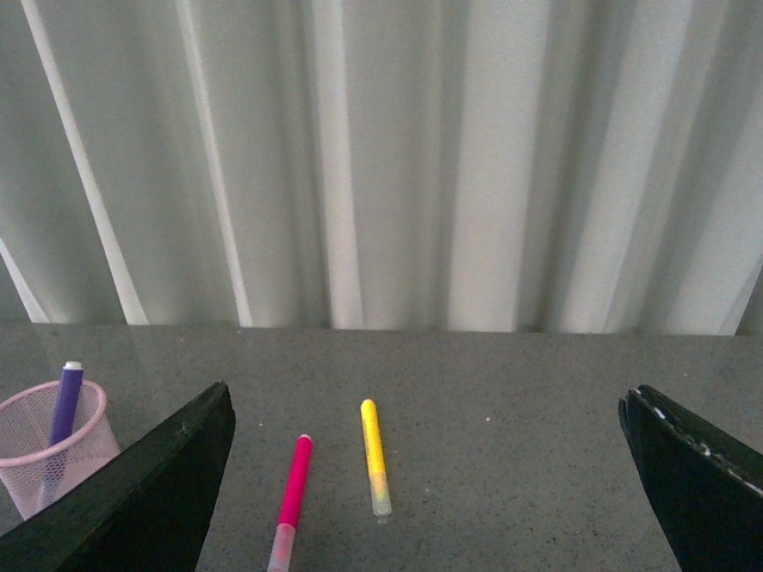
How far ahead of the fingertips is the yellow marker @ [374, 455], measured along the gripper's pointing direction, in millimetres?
That'd be 229 millimetres.
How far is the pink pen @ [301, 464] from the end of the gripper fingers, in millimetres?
That's about 374 millimetres.
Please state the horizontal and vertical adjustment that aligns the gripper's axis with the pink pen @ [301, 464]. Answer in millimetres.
Move the gripper 83 millimetres to the left and 288 millimetres down.
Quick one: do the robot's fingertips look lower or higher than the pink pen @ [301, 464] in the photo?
In the photo, the robot's fingertips appear higher than the pink pen @ [301, 464].
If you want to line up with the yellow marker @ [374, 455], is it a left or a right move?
That's left.
